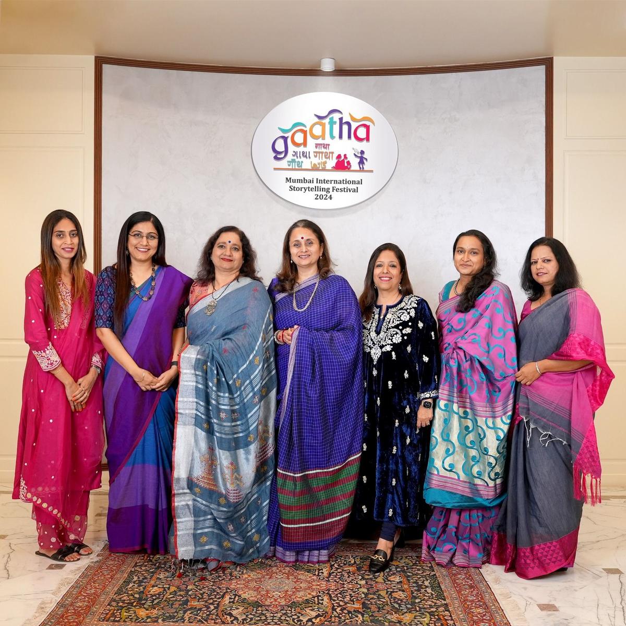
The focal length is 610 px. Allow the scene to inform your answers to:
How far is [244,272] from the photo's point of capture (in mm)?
3053

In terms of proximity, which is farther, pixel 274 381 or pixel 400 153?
pixel 400 153

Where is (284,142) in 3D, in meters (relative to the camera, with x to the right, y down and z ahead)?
(-0.20, -1.17, 4.20)

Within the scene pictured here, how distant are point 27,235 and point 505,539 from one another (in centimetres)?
346

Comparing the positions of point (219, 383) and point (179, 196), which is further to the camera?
point (179, 196)

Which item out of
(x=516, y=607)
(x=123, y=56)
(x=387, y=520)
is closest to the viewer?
(x=516, y=607)

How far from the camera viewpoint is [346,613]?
7.66 ft

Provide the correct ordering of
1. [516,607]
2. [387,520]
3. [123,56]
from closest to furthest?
1. [516,607]
2. [387,520]
3. [123,56]

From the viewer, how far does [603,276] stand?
415 cm

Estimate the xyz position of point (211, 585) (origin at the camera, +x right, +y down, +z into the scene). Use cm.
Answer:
(-43, 114, 257)

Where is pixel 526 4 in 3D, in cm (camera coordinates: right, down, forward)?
(119, -172, 340)

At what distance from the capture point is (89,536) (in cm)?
317

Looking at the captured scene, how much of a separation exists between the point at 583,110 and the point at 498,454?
2.60 metres

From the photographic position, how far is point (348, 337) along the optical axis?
9.45 ft

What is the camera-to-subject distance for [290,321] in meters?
2.97

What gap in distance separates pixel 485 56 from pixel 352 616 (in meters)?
3.46

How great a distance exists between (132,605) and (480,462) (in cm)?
159

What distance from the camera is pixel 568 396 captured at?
2.72 meters

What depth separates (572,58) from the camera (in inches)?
161

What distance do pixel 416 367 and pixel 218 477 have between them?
104 centimetres

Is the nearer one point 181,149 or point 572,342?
point 572,342

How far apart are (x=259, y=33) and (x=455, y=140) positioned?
1.49 metres

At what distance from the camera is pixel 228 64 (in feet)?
13.7
